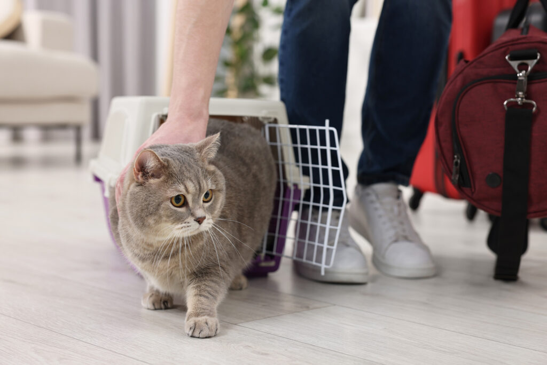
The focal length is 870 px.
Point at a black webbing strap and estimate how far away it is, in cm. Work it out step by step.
Location: (514, 192)
Edge pixels: (508, 279), (520, 109)
Apparent span = sqrt((520 - 508)^2 + (279 - 109)^2) = 170 px
Actual span ≈ 26.1 cm
Depth = focal length * actual span / apparent span = 870 * 26.1 / 170 = 133.6 cm
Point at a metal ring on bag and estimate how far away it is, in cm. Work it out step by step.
Location: (521, 103)
Edge pixels: (503, 101), (537, 104)
Apparent span = sqrt((537 - 503)^2 + (104 - 101)^2) = 34 px
Actual span ≈ 5.0 cm
Depth = focal length * actual span / apparent span = 870 * 5.0 / 34 = 127.9 cm
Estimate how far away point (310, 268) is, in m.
1.407
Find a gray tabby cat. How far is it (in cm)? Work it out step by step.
Location: (197, 218)
Edge pixels: (165, 308), (229, 123)
Apparent span = sqrt((229 - 165)^2 + (308 - 123)^2) = 196 px
Actual span ≈ 27.1 cm
Depth = focal length * actual span / apparent span = 870 * 27.1 / 196 = 120.3 cm
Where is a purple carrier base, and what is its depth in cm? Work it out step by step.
Location: (260, 259)
Edge pixels: (106, 221), (285, 234)
Apparent span = sqrt((285 - 106)^2 + (234 - 221)^2) = 179 px
Actual span ≈ 29.5 cm
Depth = focal length * actual span / apparent span = 870 * 29.5 / 179 = 143.4 cm
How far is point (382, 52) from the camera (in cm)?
147.8
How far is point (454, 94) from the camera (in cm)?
136.6
